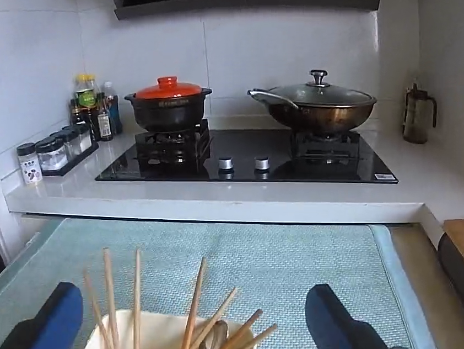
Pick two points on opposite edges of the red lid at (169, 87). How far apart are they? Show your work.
Physical size ≈ 16.4 cm
Edge pixels: (142, 89), (198, 85)
Apparent size = sqrt((198 - 142)^2 + (89 - 85)^2) = 56 px
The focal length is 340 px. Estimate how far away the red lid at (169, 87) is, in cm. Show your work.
Depth = focal length * physical size / apparent size = 340 * 16.4 / 56 = 99.6 cm
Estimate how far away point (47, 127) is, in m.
1.02
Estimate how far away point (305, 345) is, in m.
0.42
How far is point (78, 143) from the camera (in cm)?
103.5
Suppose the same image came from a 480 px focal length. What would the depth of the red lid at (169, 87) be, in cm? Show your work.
Depth = focal length * physical size / apparent size = 480 * 16.4 / 56 = 140.6 cm
